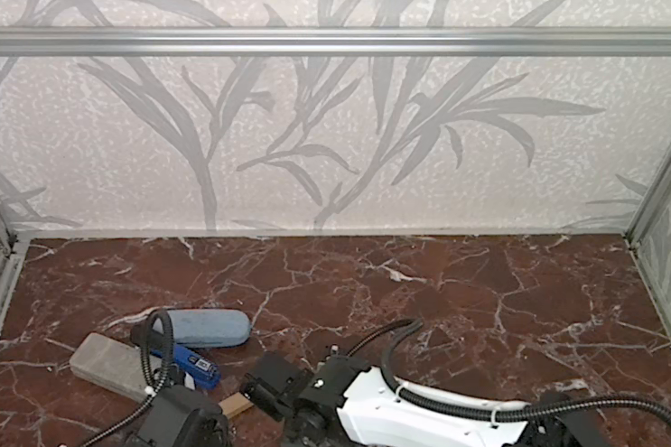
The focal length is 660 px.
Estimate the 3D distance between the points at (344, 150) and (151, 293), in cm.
41.8
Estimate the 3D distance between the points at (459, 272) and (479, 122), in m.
0.261
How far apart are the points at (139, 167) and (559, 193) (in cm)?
76.6
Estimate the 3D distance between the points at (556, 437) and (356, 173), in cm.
71.5
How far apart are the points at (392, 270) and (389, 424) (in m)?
0.603
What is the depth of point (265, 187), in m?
1.207
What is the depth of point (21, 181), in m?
1.185
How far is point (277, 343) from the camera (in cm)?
109.0
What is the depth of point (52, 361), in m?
1.065
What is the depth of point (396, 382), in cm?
63.4
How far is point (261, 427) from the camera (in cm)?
98.8
